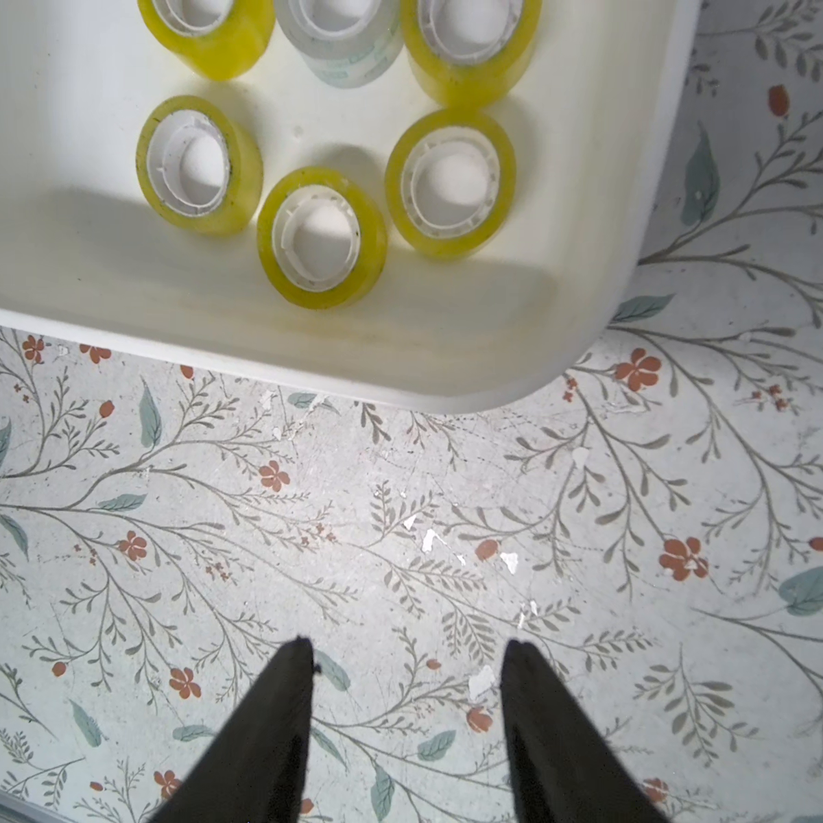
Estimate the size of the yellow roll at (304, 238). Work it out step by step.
Real size ~ 5.0 cm
Endpoints: (258, 238), (387, 238)
Apparent size = 387 - 258 = 129 px
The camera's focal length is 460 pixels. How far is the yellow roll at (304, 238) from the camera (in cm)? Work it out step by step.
Distance = focal length * real size / apparent size = 460 * 5.0 / 129 = 17.8 cm
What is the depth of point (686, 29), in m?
0.108
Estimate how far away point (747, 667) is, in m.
0.195
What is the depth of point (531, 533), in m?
0.202
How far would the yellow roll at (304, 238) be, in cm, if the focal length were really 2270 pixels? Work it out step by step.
Distance = focal length * real size / apparent size = 2270 * 5.0 / 129 = 88.0 cm
